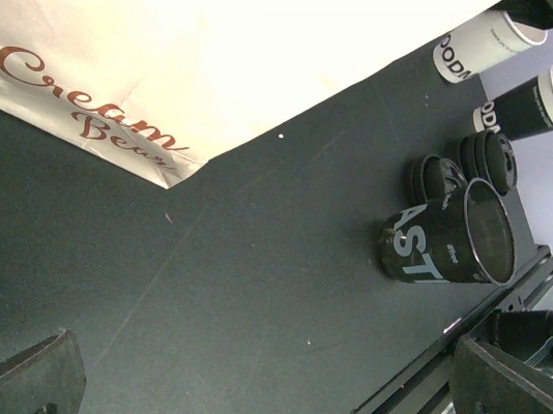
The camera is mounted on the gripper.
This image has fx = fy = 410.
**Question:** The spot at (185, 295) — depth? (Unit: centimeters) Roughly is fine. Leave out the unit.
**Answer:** 24

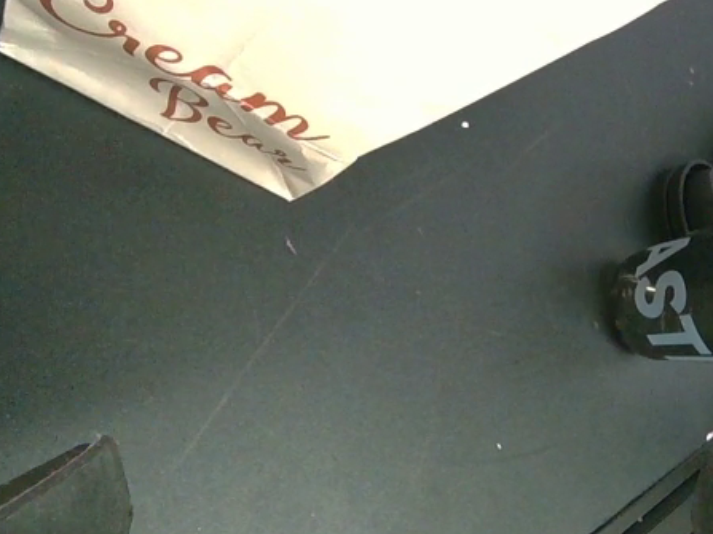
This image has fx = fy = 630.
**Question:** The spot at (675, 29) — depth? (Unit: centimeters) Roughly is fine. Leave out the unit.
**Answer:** 48

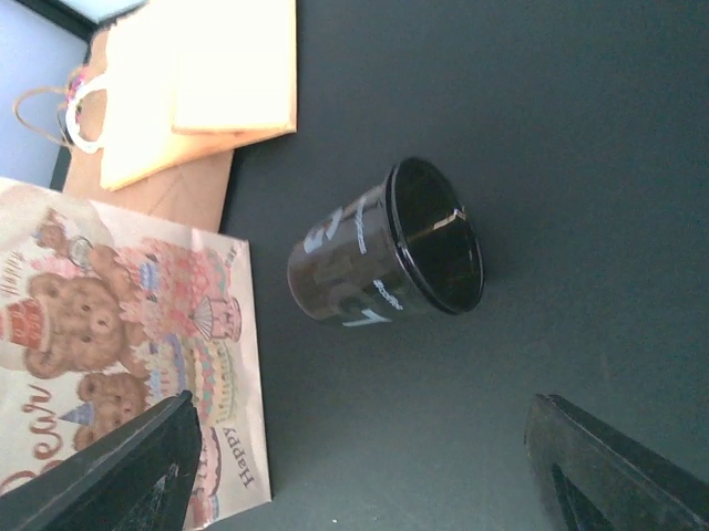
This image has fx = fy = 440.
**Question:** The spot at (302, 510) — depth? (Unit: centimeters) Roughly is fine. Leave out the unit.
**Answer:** 31

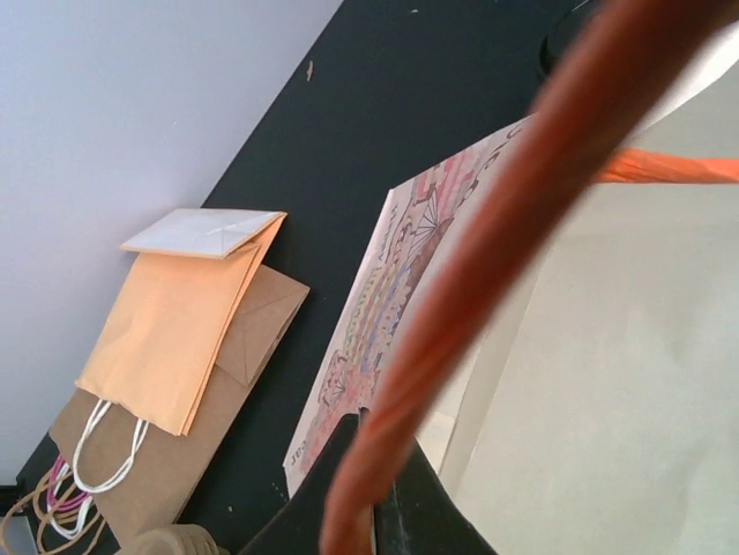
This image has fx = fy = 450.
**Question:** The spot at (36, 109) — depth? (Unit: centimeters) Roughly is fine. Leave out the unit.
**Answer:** 49

